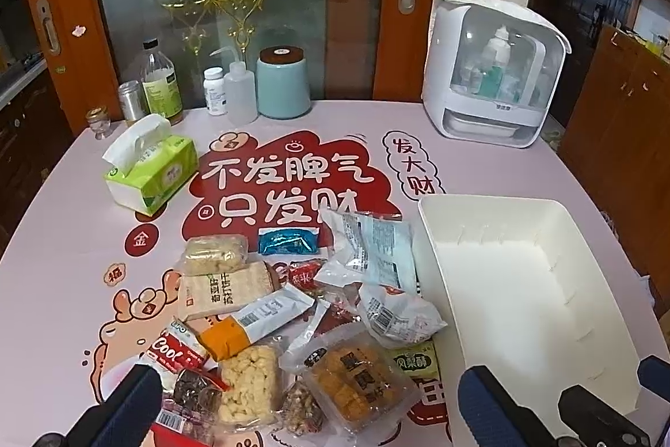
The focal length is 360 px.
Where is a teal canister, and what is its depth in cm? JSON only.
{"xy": [281, 74], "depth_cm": 59.8}
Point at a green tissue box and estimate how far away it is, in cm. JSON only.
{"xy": [169, 165], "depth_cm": 50.2}
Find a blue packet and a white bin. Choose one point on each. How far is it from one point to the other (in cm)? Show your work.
Blue packet: pixel (278, 240), depth ≈ 46.0 cm
White bin: pixel (508, 269), depth ≈ 44.9 cm
Gap across the image ≈ 32.8 cm
Depth gap = 46.0 - 44.9 = 1.1 cm
Total distance = sqrt(gap across the image^2 + depth gap^2) = sqrt(32.8^2 + 1.1^2) = 32.8 cm
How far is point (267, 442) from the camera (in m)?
0.324
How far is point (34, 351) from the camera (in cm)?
36.9
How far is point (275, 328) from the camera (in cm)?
37.0
